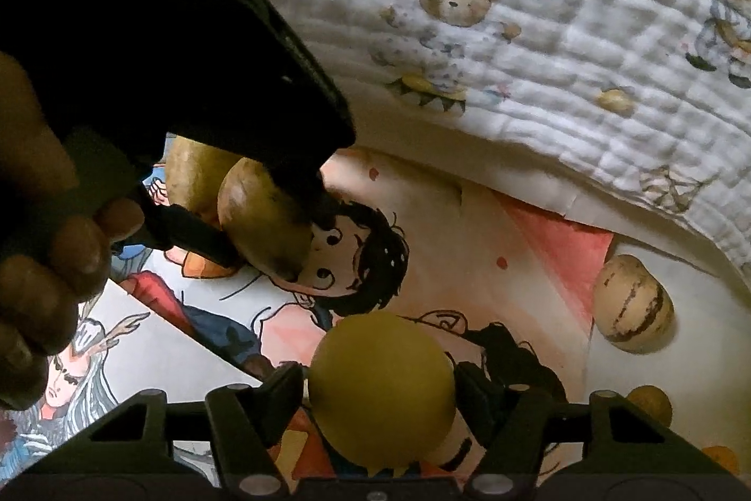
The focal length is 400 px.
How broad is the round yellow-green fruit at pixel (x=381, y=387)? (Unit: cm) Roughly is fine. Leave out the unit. 5
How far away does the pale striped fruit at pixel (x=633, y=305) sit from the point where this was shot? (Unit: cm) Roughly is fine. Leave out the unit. 16
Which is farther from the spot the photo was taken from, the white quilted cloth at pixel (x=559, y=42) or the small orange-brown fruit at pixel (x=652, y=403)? small orange-brown fruit
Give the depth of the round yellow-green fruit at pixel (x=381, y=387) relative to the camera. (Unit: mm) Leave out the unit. 114
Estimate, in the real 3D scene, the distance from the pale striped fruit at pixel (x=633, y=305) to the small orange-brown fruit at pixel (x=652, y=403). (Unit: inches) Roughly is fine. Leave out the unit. 2
